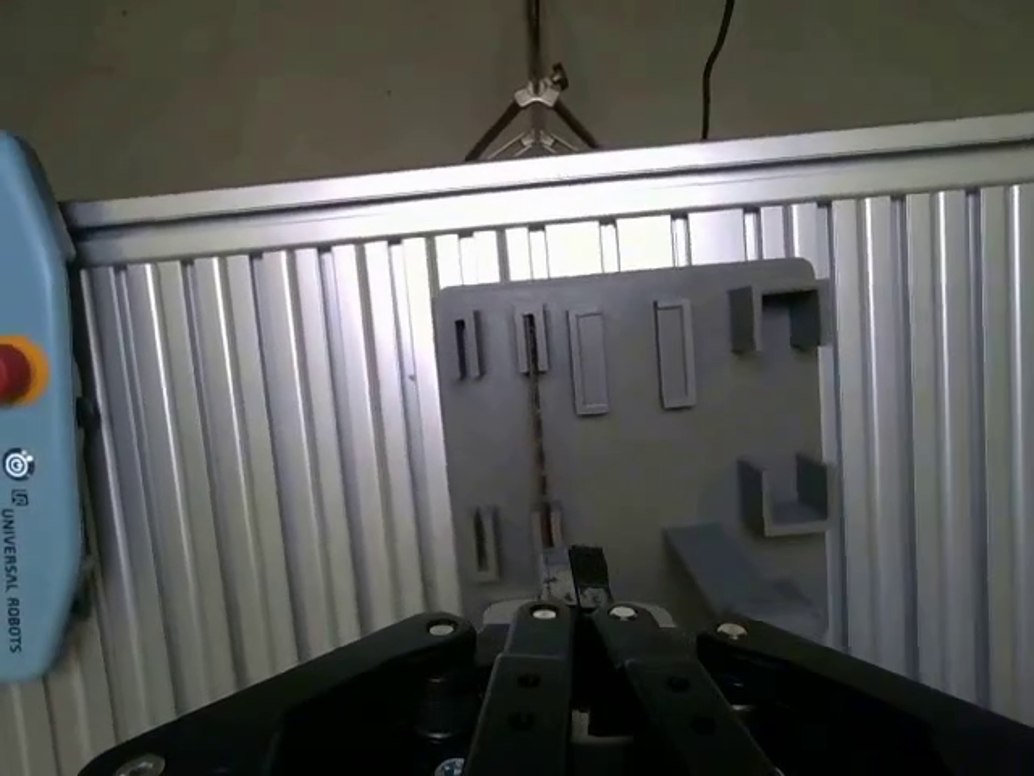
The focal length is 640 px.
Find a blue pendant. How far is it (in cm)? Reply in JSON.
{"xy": [34, 534], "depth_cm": 33.3}
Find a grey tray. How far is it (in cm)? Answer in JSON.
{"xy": [645, 468], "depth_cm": 35.4}
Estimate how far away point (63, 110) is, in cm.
110.0
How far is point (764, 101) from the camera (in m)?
1.05
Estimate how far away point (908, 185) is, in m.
0.34
